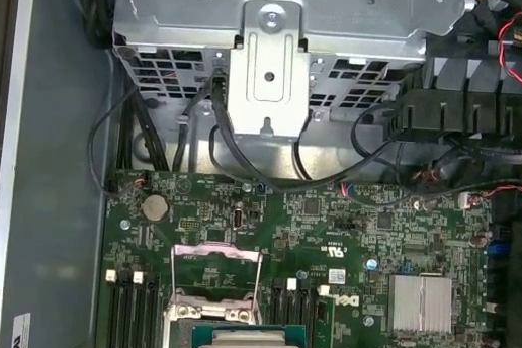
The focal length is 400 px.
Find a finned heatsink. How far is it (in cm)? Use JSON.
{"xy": [419, 302], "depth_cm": 29.9}
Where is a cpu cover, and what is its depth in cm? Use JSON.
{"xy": [214, 252], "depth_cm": 31.5}
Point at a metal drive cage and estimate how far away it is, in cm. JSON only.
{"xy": [270, 70], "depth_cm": 24.0}
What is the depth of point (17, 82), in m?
0.173
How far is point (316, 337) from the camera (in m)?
0.304
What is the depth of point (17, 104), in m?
0.172
